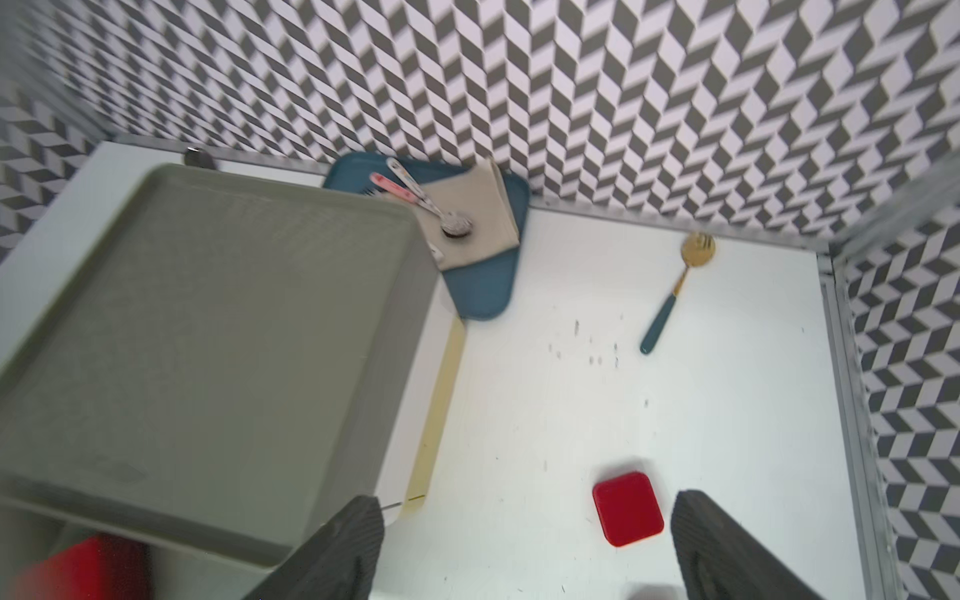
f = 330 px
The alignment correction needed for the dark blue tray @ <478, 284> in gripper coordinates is 0.037 metres to the left and 0.080 metres down.
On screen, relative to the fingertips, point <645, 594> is lower.
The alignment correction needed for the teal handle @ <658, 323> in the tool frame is 0.191 metres to the right and 0.112 metres down.
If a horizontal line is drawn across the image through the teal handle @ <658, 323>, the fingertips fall below it.
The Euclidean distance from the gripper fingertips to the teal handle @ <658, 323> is 0.384 metres.
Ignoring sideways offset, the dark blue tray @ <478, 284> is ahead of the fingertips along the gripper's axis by 0.356 metres.
